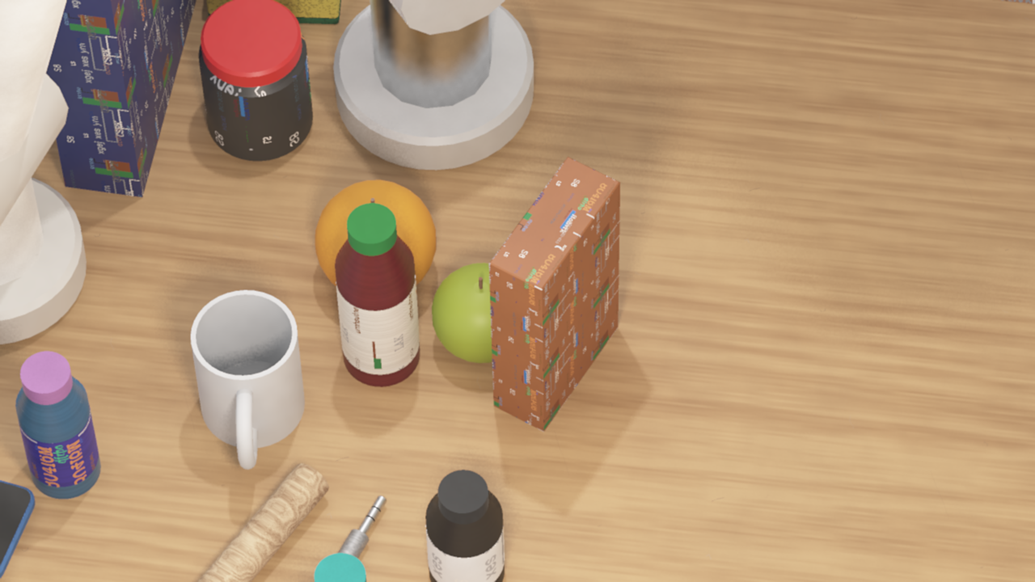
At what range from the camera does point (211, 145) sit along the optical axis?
2.60 m

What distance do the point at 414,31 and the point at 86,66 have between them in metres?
0.21

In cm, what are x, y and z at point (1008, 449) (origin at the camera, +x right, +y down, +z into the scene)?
(30.7, 9.9, 246.8)

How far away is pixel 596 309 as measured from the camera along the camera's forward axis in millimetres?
2459

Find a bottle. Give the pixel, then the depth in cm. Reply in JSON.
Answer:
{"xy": [465, 531], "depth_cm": 235.0}

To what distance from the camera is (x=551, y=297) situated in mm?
2367

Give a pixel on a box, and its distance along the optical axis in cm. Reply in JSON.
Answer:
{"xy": [555, 293], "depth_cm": 236.9}

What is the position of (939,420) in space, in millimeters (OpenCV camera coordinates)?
(265, 81, 2480)

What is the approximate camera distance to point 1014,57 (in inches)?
103.72

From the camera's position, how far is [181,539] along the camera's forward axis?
243.9 centimetres

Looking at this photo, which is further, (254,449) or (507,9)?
(507,9)

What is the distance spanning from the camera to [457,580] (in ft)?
7.83

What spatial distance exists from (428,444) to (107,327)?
0.22 metres

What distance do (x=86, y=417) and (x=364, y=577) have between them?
0.759 ft

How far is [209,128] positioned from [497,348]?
0.29 metres

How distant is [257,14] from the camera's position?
254.0 centimetres

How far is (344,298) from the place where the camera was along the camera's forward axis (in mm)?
2429
